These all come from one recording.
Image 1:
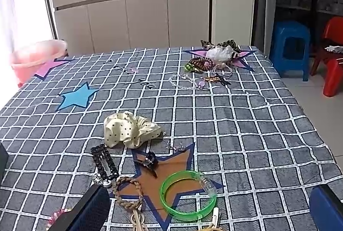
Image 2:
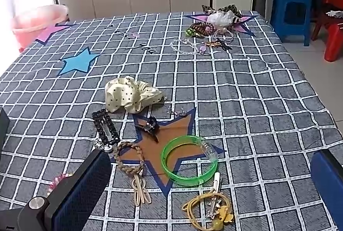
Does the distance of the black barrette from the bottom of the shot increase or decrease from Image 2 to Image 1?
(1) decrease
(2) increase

1

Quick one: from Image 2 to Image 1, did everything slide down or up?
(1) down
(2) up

1

